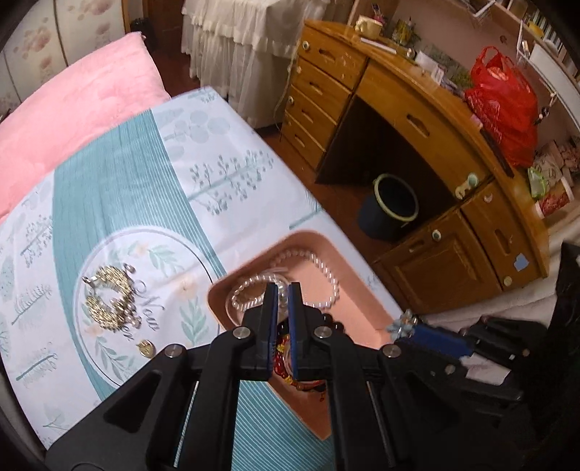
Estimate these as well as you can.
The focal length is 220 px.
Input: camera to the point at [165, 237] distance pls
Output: 0.237 metres
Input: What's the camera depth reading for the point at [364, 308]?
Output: 0.225 metres
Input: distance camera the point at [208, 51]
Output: 1.050 metres
